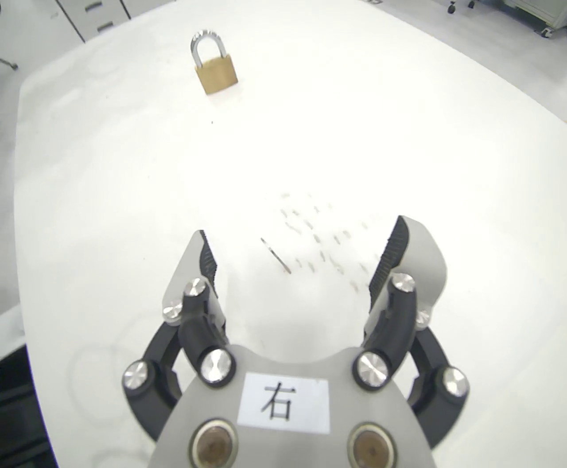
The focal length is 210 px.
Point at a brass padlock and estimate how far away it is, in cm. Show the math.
Location: (217, 73)
Edges: (196, 66), (227, 54)
Apparent span = √((227 − 196)² + (66 − 54)²) = 33 px
Real span ≈ 3.9 cm
Depth = focal length × real span / apparent span = 210 × 3.9 / 33 = 24.8 cm
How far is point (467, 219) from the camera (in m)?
0.172
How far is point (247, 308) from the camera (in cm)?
15.9
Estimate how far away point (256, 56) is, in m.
0.299
